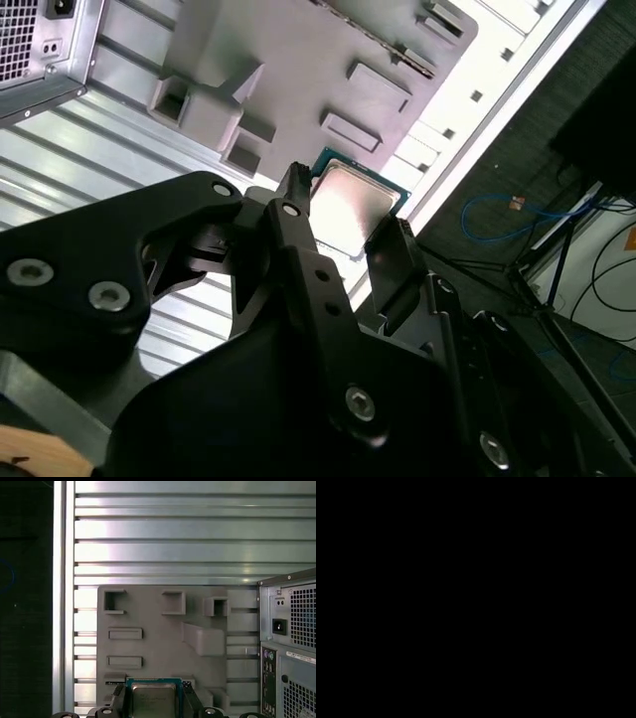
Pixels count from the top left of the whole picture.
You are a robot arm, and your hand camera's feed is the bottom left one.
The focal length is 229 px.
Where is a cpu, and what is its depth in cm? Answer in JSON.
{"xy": [152, 707], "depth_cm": 14.8}
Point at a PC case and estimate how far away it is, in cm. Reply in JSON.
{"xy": [297, 648], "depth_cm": 30.2}
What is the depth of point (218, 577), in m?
0.39
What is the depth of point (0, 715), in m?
1.22
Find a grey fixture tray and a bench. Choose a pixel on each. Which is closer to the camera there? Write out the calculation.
Grey fixture tray: at (187, 637), depth ≈ 34.7 cm
Bench: at (187, 532), depth ≈ 39.2 cm
Comparison: 34.7 < 39.2
Answer: grey fixture tray
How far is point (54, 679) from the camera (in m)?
0.39
